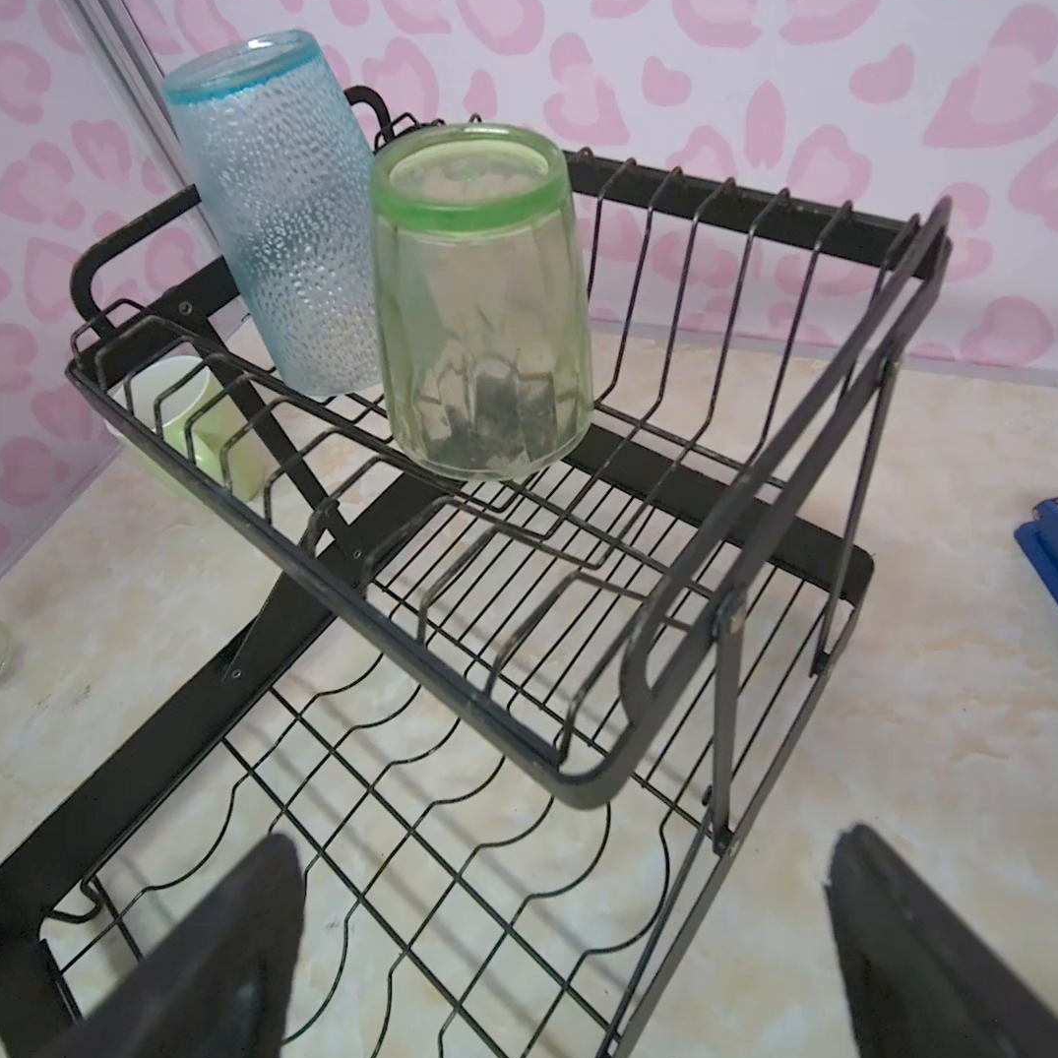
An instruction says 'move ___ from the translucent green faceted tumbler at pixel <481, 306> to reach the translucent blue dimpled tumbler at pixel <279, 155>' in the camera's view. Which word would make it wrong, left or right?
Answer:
right
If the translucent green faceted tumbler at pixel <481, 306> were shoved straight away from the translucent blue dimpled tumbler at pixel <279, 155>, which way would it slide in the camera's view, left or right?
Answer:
right
